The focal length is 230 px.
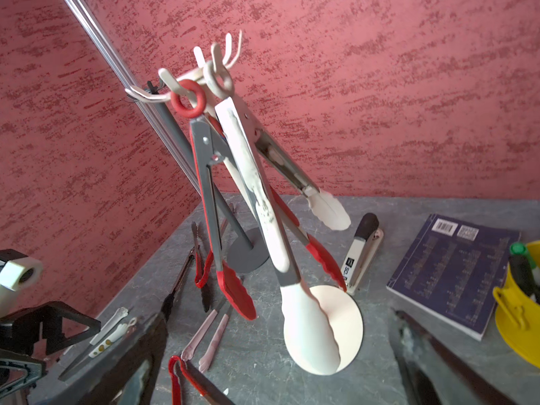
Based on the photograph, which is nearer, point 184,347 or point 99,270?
point 184,347

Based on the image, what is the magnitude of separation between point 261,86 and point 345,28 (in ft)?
0.706

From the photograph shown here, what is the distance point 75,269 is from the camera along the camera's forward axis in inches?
27.58

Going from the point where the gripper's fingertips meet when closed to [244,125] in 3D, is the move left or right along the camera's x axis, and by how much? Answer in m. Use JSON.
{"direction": "left", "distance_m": 0.021}

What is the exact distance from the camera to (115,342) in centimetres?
57.6

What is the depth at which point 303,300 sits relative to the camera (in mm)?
173

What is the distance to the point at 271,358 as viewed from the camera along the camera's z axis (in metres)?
0.401

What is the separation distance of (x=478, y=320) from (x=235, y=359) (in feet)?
1.274

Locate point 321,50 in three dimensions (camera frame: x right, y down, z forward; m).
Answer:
(0.096, -0.263, 0.416)

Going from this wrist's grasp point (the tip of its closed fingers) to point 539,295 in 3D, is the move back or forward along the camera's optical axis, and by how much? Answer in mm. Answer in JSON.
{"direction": "forward", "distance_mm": 138}

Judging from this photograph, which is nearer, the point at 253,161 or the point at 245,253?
the point at 253,161

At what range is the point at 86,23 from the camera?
0.667 m

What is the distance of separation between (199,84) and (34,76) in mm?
773

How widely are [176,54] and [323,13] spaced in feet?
1.349

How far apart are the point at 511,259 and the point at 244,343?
416 millimetres

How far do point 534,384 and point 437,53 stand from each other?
0.420 m

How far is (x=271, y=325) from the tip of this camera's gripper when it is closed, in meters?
0.388

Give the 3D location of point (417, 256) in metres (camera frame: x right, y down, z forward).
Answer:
(0.270, 0.092, 0.410)

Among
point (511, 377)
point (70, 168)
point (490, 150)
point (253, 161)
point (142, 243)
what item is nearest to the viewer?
point (253, 161)

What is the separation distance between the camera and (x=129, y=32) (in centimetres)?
63.7

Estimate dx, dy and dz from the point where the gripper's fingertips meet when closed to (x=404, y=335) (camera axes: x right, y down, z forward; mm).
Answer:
(48, -2, -10)

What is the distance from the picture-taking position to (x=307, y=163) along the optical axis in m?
0.617

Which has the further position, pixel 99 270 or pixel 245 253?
pixel 99 270

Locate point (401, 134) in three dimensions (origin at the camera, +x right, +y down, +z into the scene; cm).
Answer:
(26.0, -12.6, 44.1)

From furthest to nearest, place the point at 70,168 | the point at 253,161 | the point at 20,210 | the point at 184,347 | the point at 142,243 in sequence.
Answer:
the point at 142,243 → the point at 70,168 → the point at 20,210 → the point at 184,347 → the point at 253,161

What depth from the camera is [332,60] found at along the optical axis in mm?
416

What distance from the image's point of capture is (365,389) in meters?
0.321
